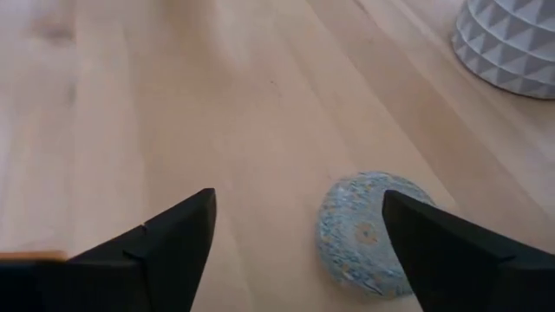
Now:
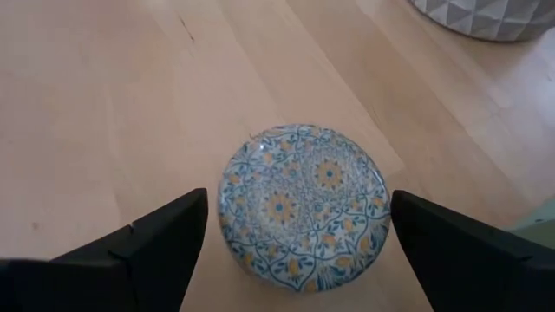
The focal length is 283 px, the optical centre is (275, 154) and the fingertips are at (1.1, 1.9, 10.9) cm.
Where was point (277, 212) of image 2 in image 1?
[364, 236]
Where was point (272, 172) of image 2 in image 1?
[360, 207]
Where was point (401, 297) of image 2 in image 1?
out of view
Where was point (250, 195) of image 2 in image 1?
[344, 223]
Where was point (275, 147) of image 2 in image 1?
[360, 189]
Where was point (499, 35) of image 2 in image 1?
[547, 94]
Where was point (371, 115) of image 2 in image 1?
[430, 164]
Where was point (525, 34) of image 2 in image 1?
out of view
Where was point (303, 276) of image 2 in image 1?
[385, 284]
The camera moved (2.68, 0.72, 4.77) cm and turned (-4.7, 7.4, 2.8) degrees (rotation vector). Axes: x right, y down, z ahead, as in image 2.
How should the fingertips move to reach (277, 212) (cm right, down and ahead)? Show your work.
Same point in image 1: (364, 236)
Lens distortion: small
With the camera's turn undone = (364, 236) rotated by (4.7, -7.4, -2.8) degrees = (327, 206)
Shift in x = 327 - 277 = 50 px
Pixels from centre = 327 - 275 = 52 px
Depth = (focal length * move right - pixels from centre * move ahead) / shift = (283 * 2.68 - 52 * 4.77) / 50 = (758.44 - 248.04) / 50 = 510.4 / 50 = 10.2 cm
Right of the camera = (x - centre x) * depth / focal length = (277 - 275) * 10.2 / 283 = 0.1 cm
Down from the camera = (y - centre y) * depth / focal length = (212 - 154) * 10.2 / 283 = 2.1 cm
Offset = (right, down, depth) - fingertips = (0.1, 2.1, 10.2) - (1.1, 1.9, 10.9) = (-1.0, 0.2, -0.7) cm
Between the fingers? yes
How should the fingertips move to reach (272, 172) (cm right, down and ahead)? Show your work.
Same point in image 1: (360, 207)
Lens distortion: small
With the camera's turn undone = (360, 207) rotated by (4.7, -7.4, -2.8) degrees = (323, 179)
Shift in x = 323 - 272 = 51 px
Pixels from centre = 323 - 275 = 48 px
Depth = (focal length * move right - pixels from centre * move ahead) / shift = (283 * 2.68 - 48 * 4.77) / 51 = (758.44 - 228.96) / 51 = 529.48 / 51 = 10.4 cm
Right of the camera = (x - centre x) * depth / focal length = (272 - 275) * 10.4 / 283 = -0.1 cm
Down from the camera = (y - centre y) * depth / focal length = (172 - 154) * 10.4 / 283 = 0.7 cm
Offset = (right, down, depth) - fingertips = (-0.1, 0.7, 10.4) - (1.1, 1.9, 10.9) = (-1.2, -1.2, -0.5) cm
Between the fingers? maybe
